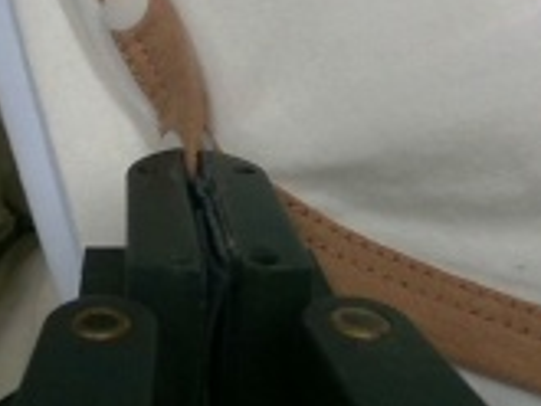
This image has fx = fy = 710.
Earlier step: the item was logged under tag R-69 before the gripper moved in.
Q1. Distance from camera to the point at 316,391: does it exceed 100 mm?
A1. nope

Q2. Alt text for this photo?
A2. A dark gripper close to a stitched brown strap over a white surface.

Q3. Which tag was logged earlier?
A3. R-69

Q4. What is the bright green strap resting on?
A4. The strap is brown, not green; it's on a white surface.

Q5. What is the distance between the camera and the point at 247,126? No need to be exact.
A5. 125 mm

Q6. Of the point at 473,103 and the point at 21,338, which lies nearer to the camera?
A6. the point at 473,103

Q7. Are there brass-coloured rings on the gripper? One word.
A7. Yes

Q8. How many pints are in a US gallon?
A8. There are 8 US pints in a US gallon.

Q9. Estimate how far from the lens the point near 126,4 is. No need to be exact.
A9. 120 mm

